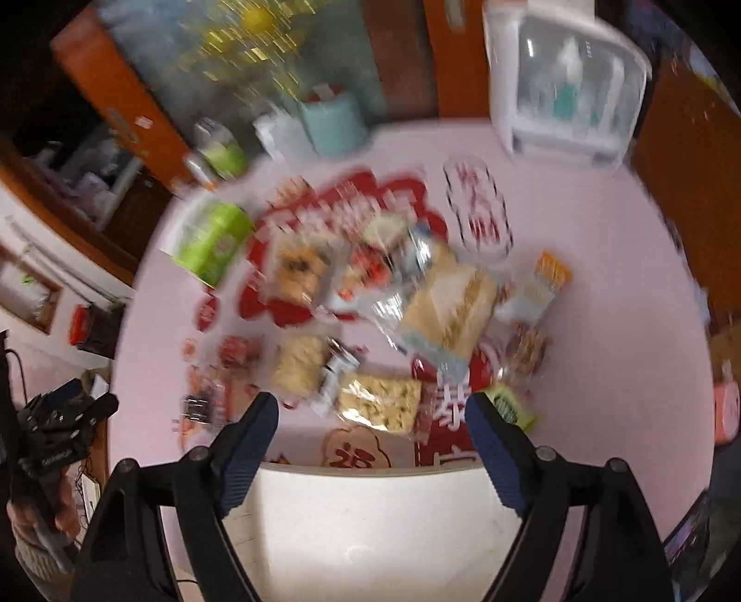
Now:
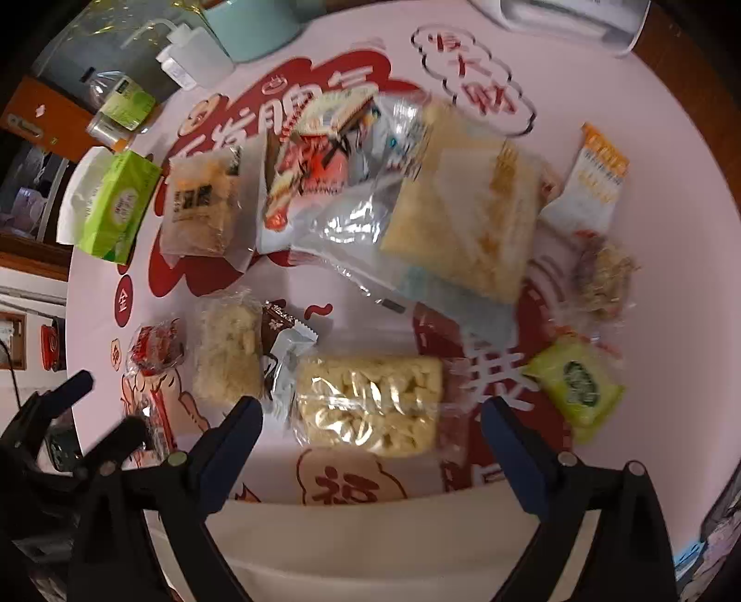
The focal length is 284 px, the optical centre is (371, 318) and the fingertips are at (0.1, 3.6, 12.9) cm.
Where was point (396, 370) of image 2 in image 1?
[397, 383]
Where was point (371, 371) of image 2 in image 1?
[384, 381]
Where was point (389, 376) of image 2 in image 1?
[393, 386]
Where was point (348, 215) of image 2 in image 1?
[387, 302]
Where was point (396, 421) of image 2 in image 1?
[393, 410]
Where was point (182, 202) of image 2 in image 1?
[286, 266]
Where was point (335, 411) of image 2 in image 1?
[361, 400]
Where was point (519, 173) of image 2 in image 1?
[482, 289]
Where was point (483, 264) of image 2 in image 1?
[450, 338]
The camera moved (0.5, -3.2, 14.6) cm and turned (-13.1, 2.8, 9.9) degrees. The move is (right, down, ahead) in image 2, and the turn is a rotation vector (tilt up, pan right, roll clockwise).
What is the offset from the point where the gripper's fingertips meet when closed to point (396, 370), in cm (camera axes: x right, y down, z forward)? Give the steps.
In image 1: (397, 383)
Lens distortion: small
Corrected for the turn = (397, 383) rotated by (13.1, -2.8, -9.9) degrees = (388, 313)
Disparity in y = 313 - 370 = -57 px
Pixels from centre = 313 - 318 = -5 px
Depth = (focal length * move down - pixels from centre * move ahead) / disparity = (284 * (-3.2) - (-5) * 14.6) / (-57) = (-908.8 - (-73)) / (-57) = -835.8 / (-57) = 14.7 cm
Right of the camera = (x - centre x) * depth / focal length = (396 - 371) * 14.7 / 284 = 1.3 cm
Down from the camera = (y - centre y) * depth / focal length = (370 - 318) * 14.7 / 284 = 2.7 cm
Offset = (right, down, depth) - fingertips = (1.3, 2.7, 14.7) - (0.1, 3.6, 12.9) = (1.2, -0.9, 1.8) cm
Would closing now pinch that exact spot? no
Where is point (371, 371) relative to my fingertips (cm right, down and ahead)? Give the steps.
In image 1: (384, 381)
Lens distortion: small
Corrected for the turn = (384, 381) rotated by (13.1, -2.8, -9.9) degrees = (375, 313)
Disparity in y = 313 - 371 = -58 px
Pixels from centre = 313 - 318 = -5 px
Depth = (focal length * move down - pixels from centre * move ahead) / disparity = (284 * (-3.2) - (-5) * 14.6) / (-58) = (-908.8 - (-73)) / (-58) = -835.8 / (-58) = 14.4 cm
Right of the camera = (x - centre x) * depth / focal length = (371 - 371) * 14.4 / 284 = 0.0 cm
Down from the camera = (y - centre y) * depth / focal length = (371 - 318) * 14.4 / 284 = 2.7 cm
Offset = (right, down, depth) - fingertips = (0.0, 2.7, 14.4) - (0.1, 3.6, 12.9) = (-0.1, -0.9, 1.5) cm
Would closing now pinch that exact spot? no
